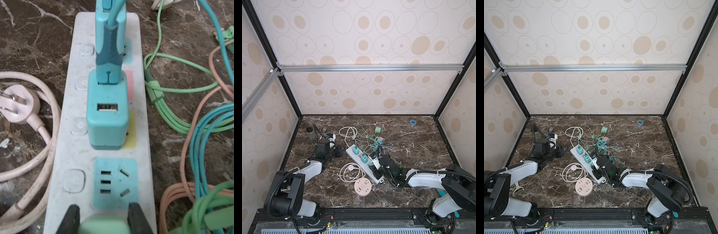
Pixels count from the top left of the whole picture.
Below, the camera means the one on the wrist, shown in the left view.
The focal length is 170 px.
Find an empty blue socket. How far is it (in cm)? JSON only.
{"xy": [115, 183], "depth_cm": 12.7}
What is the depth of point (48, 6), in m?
0.262
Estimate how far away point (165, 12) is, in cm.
25.6
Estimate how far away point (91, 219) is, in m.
0.082
